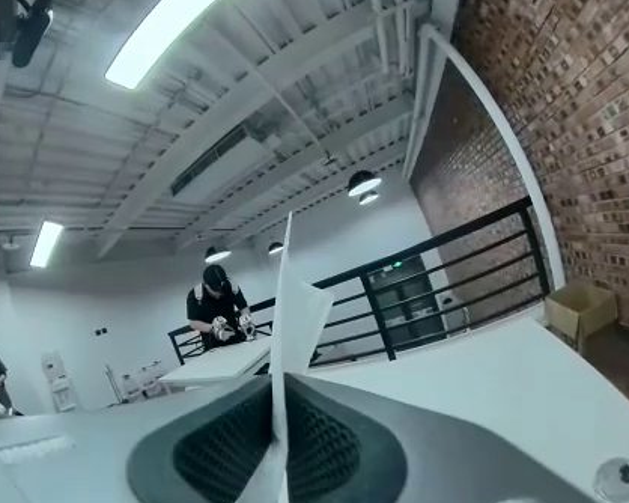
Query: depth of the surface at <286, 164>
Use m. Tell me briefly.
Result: It's roughly 3.42 meters from the lens.
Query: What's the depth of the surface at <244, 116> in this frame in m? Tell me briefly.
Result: Around 1.81 meters.
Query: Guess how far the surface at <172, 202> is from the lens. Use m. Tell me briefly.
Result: That's 3.06 meters.
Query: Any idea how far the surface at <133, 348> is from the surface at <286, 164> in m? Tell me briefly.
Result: Best guess: 4.07 meters.
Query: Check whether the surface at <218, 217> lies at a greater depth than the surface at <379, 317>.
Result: yes
